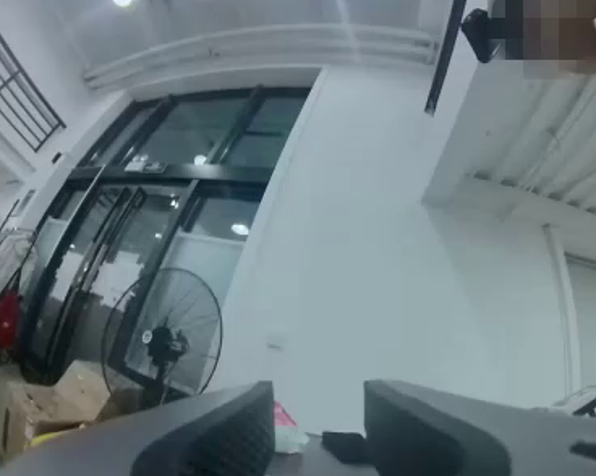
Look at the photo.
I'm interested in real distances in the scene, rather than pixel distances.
the spot at (399, 182) ↔ the spot at (290, 429) distance	1.8 m
the spot at (246, 112) camera distance	3.3 m
nearest to cam (the spot at (399, 182)|the spot at (204, 125))	the spot at (399, 182)
